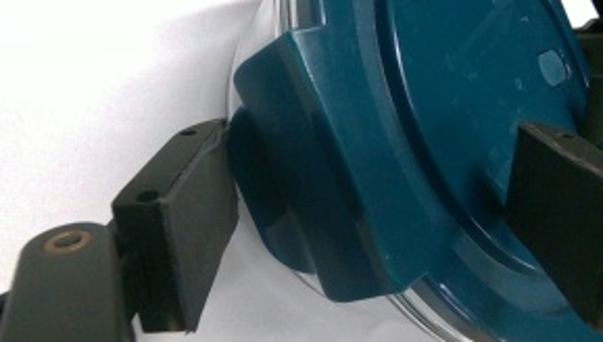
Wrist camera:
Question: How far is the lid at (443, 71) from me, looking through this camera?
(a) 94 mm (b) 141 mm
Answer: a

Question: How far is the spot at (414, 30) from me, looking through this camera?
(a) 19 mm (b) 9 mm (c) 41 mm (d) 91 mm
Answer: d

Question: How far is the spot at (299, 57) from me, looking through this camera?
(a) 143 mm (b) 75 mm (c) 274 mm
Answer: b

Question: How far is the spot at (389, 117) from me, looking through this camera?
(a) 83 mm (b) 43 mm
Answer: a

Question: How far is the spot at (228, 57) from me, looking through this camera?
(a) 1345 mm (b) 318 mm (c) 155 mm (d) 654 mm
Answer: c

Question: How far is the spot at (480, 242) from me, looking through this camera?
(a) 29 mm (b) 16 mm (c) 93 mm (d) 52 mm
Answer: c

